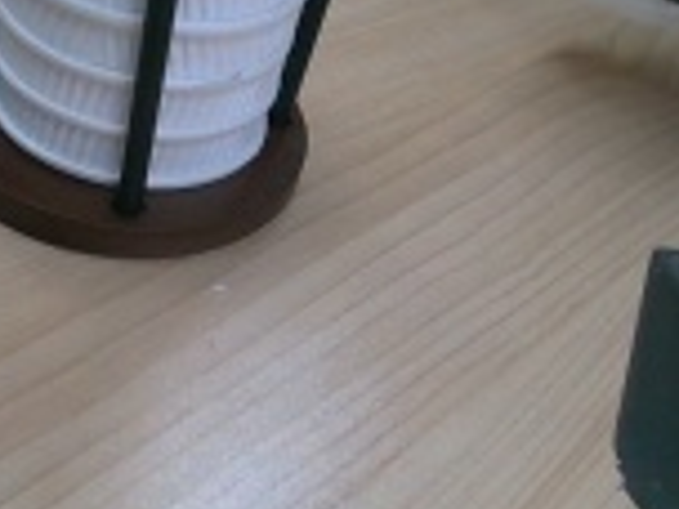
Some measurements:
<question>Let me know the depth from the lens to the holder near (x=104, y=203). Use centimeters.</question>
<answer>Approximately 23.9 cm.</answer>
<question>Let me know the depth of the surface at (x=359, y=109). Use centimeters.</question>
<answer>Approximately 32.5 cm.</answer>
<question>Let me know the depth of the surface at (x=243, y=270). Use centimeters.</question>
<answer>Approximately 25.2 cm.</answer>
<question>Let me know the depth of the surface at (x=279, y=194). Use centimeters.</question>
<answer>Approximately 26.4 cm.</answer>
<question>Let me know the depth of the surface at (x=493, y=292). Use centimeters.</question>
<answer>Approximately 27.4 cm.</answer>
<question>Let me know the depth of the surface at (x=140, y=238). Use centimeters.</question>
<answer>Approximately 23.8 cm.</answer>
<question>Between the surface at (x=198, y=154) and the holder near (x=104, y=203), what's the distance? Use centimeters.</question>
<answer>Estimated: 2.7 cm.</answer>
